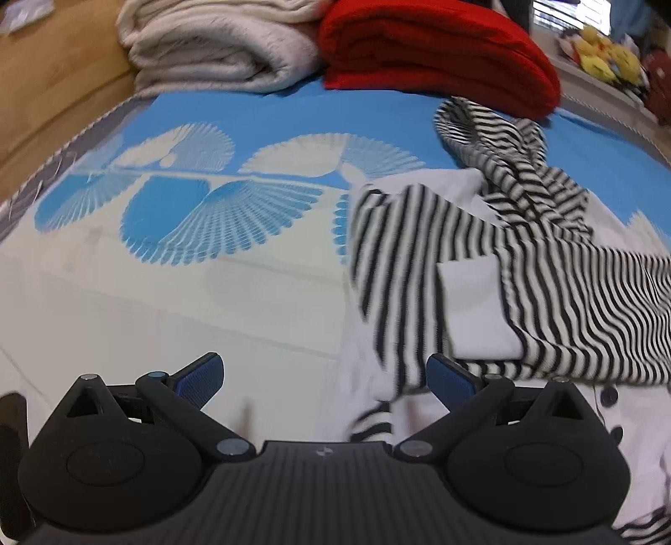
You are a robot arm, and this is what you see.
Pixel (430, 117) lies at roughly 52.7 cm from the camera.
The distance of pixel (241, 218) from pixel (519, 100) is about 67.7 cm.
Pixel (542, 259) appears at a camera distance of 25.5 cm.
